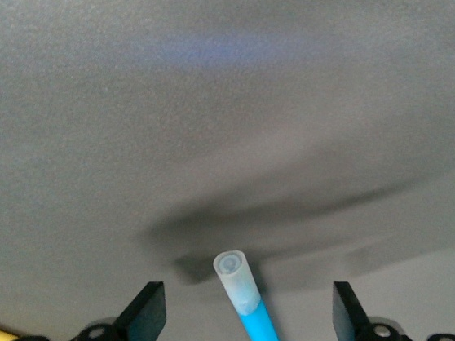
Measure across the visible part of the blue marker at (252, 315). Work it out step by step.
Actual size: about 1.4 cm
Edges: (242, 321), (266, 309)
Size in pixels = sqrt((266 - 242)^2 + (321 - 309)^2) = 27 px
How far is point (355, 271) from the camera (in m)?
0.161
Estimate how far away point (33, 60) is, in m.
0.089
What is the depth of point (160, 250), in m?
0.142
